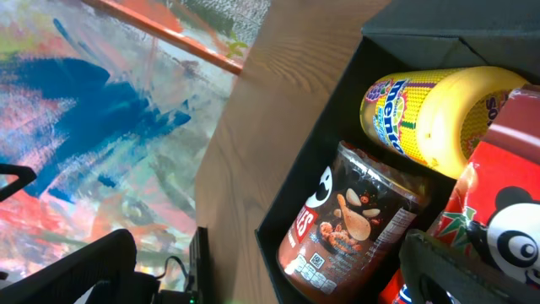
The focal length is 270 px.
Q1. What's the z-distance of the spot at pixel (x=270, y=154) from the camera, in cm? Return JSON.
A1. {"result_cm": 45.8}

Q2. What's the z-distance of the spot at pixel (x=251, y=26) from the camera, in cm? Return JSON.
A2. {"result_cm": 85.8}

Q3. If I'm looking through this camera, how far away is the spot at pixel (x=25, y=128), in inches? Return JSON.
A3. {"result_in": 32.3}

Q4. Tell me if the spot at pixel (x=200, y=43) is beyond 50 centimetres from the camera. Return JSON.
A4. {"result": true}

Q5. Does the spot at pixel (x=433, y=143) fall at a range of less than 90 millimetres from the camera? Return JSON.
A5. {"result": false}

